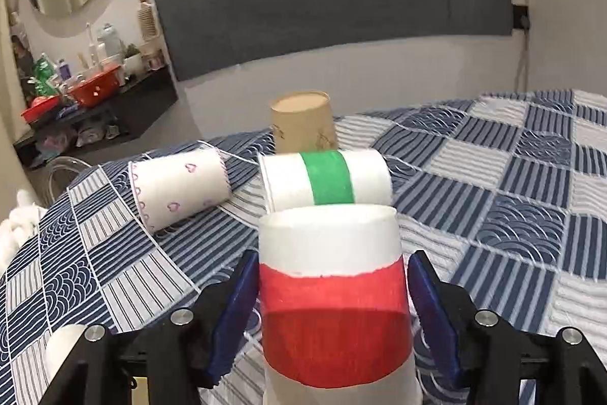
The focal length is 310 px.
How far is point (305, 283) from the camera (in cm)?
9.6
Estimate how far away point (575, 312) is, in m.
0.143
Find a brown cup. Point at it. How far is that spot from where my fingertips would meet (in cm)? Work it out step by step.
Where the fingertips would meet: at (330, 260), depth ≈ 13.1 cm
Brown cup: at (301, 117), depth ≈ 24.6 cm
Forward = object depth - fingertip depth = 24.6 - 13.1 = 11.5 cm
Right of the fingertips ≈ -2.4 cm
Down from the fingertips ≈ -8.4 cm
Total distance = √(forward² + right² + down²) = √(11.5² + (-2.4)² + (-8.4)²) = 14.4 cm
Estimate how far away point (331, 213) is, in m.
0.102
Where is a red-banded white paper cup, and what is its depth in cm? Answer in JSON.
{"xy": [343, 387], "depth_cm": 8.8}
